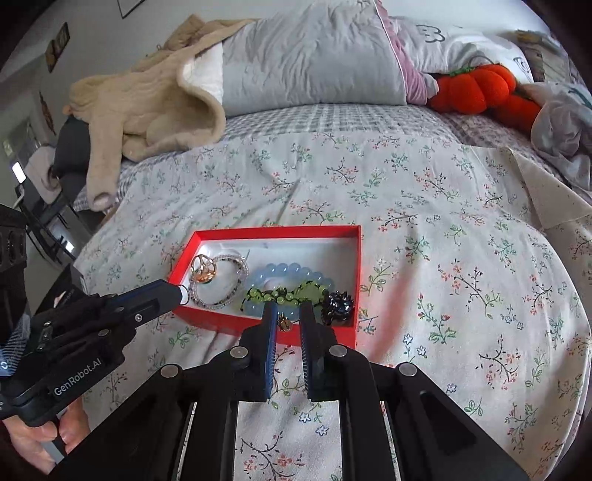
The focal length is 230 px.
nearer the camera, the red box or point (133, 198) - The red box
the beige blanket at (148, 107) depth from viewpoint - 69.3 centimetres
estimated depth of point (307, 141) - 39.0 centimetres
